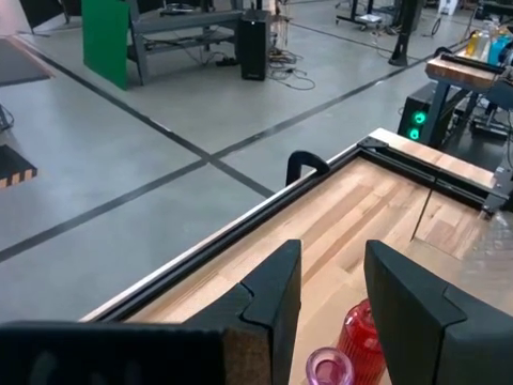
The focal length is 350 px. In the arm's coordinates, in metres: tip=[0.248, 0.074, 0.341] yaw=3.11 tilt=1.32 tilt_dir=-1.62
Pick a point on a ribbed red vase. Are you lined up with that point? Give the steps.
Ribbed red vase: at (359, 341)
Where the gripper would land if it went straight down: below the picture
Error right in the picture ≈ 0.054 m
Error up in the picture ≈ 0.096 m
Picture right, in the arm's axes = (cos(yaw), sin(yaw)) = (cos(3.11), sin(3.11)) = (-1.000, 0.032)
Picture up, in the arm's axes = (-sin(yaw), cos(yaw)) = (-0.032, -1.000)
Move = error right * picture right + error up * picture up = 0.054 * (-1.000, 0.032) + 0.096 * (-0.032, -1.000) = (-0.057, -0.094) m
Goal = tip + move = (0.248, 0.074) + (-0.057, -0.094) = (0.191, -0.020) m
Distance to move = sqrt((-0.057)^2 + (-0.094)^2) = 0.110 m
Lined up (within 0.02 m)? 0.110 >= 0.02, so no
